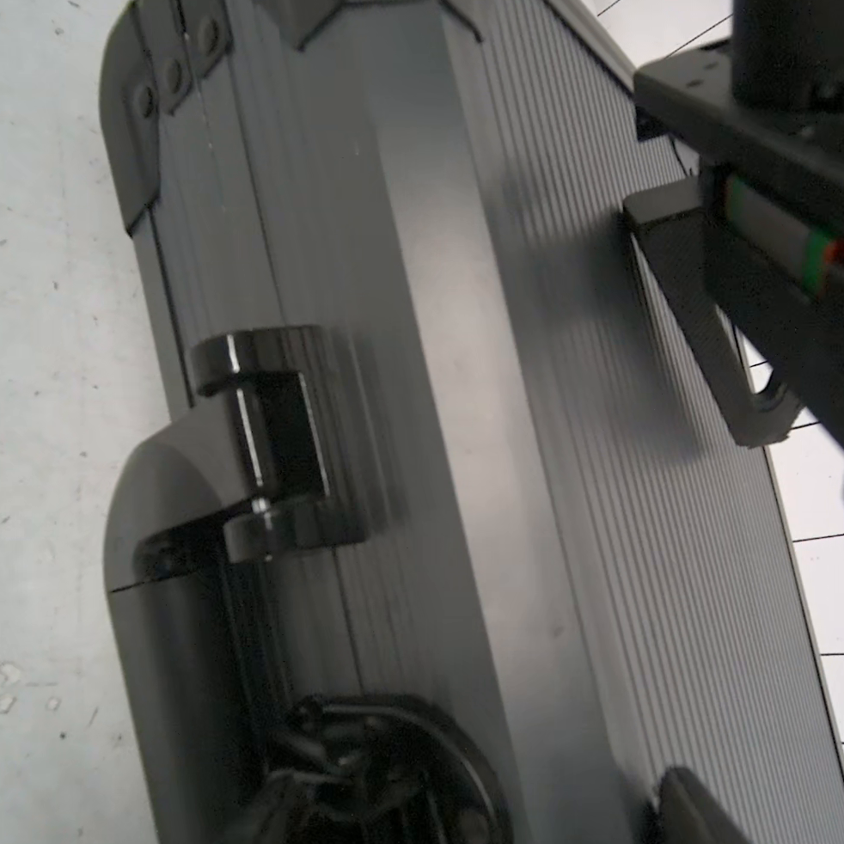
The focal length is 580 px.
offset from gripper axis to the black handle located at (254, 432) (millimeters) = 42 to the left; 52 up
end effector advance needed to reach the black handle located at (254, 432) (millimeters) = 24
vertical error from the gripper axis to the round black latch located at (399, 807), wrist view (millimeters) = 11 up
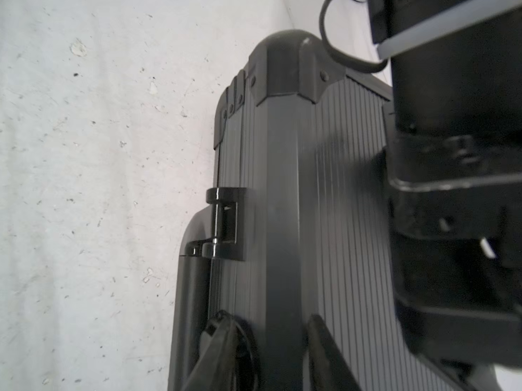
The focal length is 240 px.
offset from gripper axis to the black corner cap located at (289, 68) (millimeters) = 3 to the right; 88 up
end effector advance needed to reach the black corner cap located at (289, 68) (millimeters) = 70
